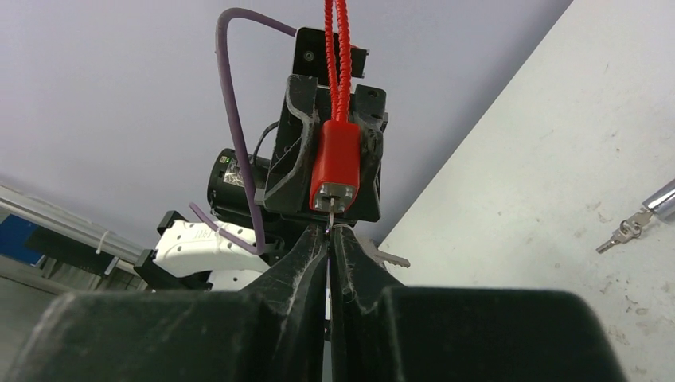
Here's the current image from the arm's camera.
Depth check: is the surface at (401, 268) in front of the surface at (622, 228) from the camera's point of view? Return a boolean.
false

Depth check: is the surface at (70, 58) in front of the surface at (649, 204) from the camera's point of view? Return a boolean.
false

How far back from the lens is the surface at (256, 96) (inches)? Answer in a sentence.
In camera coordinates, the surface at (256, 96) has a depth of 27.1 in.

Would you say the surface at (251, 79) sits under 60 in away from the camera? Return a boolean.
true

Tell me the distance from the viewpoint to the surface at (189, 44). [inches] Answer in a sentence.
The surface at (189, 44) has a depth from the camera of 25.0 in.

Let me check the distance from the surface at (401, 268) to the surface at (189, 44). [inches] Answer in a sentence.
The surface at (189, 44) lies at a distance from the surface at (401, 268) of about 23.4 in.

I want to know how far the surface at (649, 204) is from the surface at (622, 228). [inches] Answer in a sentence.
The direct distance between the surface at (649, 204) and the surface at (622, 228) works out to 1.5 in.

